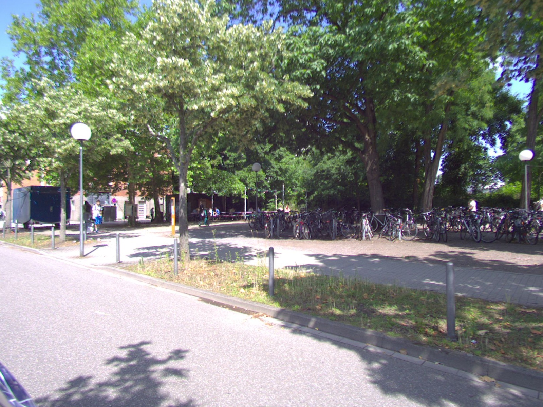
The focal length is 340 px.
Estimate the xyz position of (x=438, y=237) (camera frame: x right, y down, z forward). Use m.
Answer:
(6.12, 1.22, 12.51)

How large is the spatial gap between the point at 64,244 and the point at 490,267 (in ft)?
47.7

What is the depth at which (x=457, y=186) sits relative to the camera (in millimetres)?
32869

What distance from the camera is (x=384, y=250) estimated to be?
998 centimetres

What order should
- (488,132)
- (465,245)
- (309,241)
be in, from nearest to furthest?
(465,245)
(309,241)
(488,132)

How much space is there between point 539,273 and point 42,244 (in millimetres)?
16689

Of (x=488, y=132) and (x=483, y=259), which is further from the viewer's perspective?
(x=488, y=132)

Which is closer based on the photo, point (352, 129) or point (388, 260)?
point (388, 260)

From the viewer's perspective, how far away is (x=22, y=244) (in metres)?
14.2

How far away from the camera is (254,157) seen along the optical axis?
1471 inches

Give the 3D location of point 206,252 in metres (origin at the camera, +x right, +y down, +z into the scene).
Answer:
(-2.03, 1.48, 10.58)

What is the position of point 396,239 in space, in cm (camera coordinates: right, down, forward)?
(460, 131, 1252)

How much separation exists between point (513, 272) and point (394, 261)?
7.64 feet

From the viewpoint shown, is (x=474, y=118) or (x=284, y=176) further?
(x=284, y=176)

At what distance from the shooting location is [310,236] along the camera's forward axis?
1365 cm

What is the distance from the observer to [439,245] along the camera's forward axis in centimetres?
1055

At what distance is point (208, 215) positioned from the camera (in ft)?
106

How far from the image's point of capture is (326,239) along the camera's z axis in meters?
13.2

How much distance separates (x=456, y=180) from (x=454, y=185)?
52 centimetres

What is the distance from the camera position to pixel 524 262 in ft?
25.7

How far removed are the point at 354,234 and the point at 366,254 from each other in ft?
18.9

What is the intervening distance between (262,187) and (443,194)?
67.8 feet

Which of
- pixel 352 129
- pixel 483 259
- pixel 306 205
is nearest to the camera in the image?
pixel 483 259
